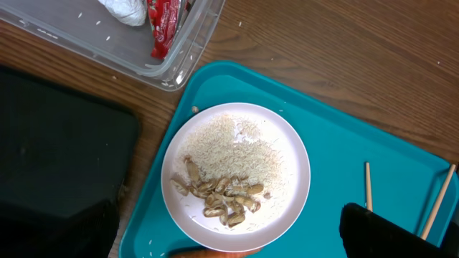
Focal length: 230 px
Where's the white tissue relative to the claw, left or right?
left
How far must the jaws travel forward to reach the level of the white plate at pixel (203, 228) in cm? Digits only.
14.0
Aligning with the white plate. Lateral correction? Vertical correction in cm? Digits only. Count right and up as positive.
-3.4, -17.2
